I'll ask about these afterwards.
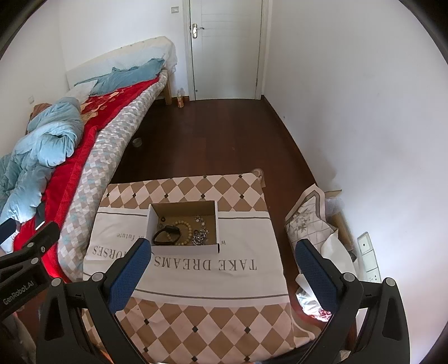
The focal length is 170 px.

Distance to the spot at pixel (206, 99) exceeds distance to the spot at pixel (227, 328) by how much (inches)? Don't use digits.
sixty-eight inches
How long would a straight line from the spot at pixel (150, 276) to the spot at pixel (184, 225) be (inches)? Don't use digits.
seven inches
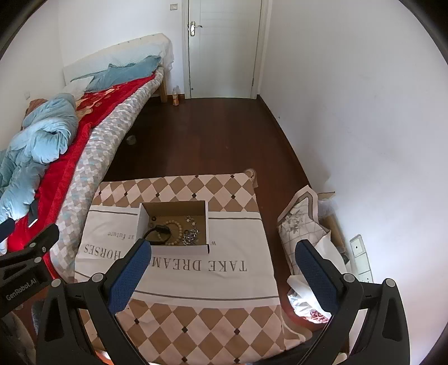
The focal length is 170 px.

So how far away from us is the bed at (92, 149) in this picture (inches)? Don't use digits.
twenty-five inches
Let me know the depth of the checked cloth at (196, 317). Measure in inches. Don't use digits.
thirteen inches
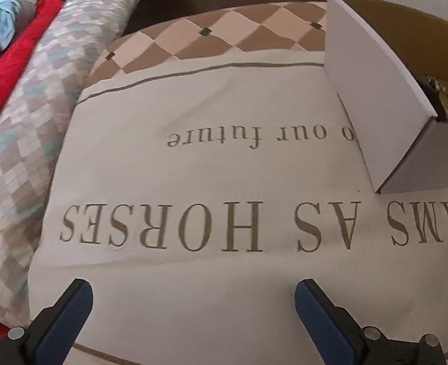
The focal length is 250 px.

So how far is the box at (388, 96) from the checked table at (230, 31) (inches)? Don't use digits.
seven inches
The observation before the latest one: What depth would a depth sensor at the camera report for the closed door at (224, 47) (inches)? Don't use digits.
fifty-eight inches
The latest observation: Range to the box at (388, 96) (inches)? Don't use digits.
four inches
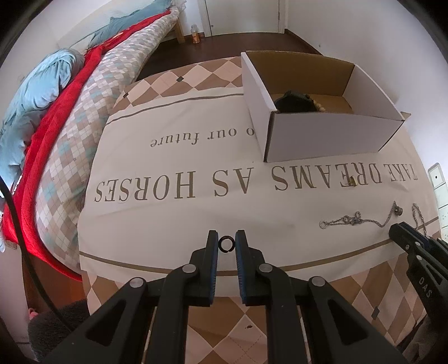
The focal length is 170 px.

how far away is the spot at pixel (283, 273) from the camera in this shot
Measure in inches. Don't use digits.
three inches
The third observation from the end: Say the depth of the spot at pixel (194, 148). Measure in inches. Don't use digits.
fifty-four inches
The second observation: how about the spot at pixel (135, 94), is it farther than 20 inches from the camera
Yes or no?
yes
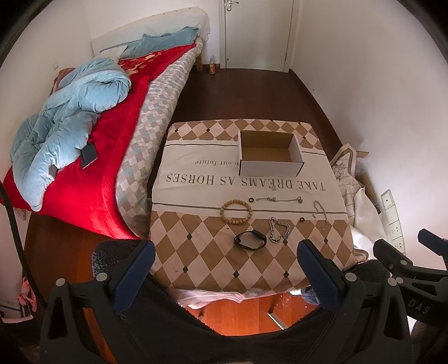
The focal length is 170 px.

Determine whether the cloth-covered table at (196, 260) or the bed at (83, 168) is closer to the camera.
the cloth-covered table
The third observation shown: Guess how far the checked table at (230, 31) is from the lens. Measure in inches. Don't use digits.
nine inches
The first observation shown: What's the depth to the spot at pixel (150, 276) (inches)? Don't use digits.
fifteen inches
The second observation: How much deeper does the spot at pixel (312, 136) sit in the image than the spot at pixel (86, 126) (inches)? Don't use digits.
thirteen inches
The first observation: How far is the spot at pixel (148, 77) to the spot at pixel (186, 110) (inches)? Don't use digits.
twenty-six inches
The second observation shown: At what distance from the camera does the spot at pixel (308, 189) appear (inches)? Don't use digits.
twenty-nine inches
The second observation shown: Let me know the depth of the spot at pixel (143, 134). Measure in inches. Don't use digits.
fifty-nine inches
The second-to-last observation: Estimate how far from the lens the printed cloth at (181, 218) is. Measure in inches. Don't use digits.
six inches
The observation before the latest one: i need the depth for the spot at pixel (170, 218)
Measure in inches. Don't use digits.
six inches
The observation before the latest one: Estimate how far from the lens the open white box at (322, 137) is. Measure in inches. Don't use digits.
five inches
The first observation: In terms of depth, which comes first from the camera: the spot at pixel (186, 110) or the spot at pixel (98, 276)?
the spot at pixel (98, 276)
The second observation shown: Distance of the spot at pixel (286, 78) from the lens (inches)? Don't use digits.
forty-seven inches
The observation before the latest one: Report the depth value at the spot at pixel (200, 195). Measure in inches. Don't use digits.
seven inches
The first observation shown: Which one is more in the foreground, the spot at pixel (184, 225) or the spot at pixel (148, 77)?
the spot at pixel (184, 225)
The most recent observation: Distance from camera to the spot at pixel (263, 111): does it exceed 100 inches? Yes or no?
no
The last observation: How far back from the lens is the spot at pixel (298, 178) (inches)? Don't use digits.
nineteen inches
